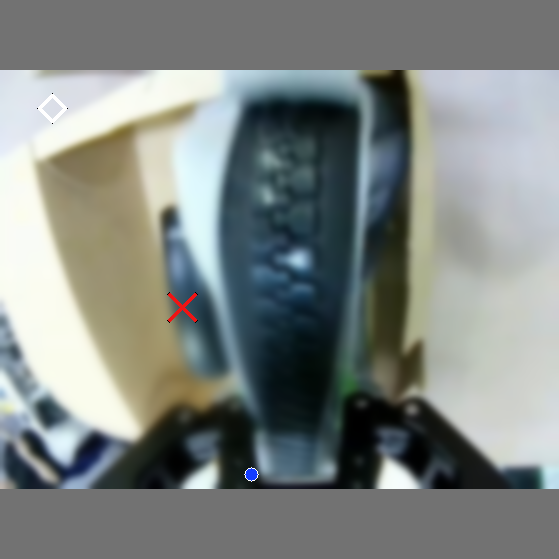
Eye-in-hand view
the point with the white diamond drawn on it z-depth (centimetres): 21.0
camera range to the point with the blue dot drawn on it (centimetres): 7.9
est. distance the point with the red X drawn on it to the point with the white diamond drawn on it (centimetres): 23.6
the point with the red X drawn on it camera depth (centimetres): 18.9
